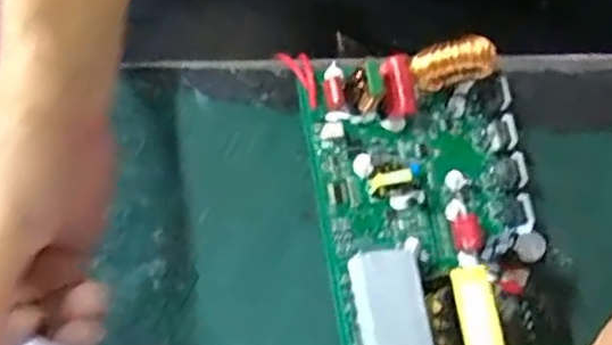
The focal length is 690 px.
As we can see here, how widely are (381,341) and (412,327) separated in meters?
0.014

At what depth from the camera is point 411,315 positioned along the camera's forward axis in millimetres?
286

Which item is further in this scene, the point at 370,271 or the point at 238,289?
the point at 238,289

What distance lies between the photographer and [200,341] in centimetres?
32.2

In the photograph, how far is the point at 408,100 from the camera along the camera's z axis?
1.139ft

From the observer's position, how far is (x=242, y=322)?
328 millimetres

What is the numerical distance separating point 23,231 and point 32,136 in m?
0.036

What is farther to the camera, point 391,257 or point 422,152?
point 422,152

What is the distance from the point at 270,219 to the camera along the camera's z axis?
33.9cm

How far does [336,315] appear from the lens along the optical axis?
332 millimetres

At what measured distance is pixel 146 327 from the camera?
319mm

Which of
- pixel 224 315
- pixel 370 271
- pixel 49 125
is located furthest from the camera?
pixel 224 315

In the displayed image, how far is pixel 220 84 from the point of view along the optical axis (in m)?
0.355

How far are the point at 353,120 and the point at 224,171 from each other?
6.9cm

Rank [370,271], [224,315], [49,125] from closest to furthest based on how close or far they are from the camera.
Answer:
[49,125], [370,271], [224,315]

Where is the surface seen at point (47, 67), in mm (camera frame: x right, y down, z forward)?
(-103, -42, 268)

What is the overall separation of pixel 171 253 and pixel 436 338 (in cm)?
12.8

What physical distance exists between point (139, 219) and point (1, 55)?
10.0 centimetres

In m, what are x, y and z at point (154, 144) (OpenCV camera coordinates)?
(-0.075, -0.014, 0.337)

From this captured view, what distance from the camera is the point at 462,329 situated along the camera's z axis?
0.951 feet

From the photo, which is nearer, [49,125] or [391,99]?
[49,125]

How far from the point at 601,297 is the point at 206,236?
0.197 metres

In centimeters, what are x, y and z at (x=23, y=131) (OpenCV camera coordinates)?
(-10.4, -1.5, 24.7)
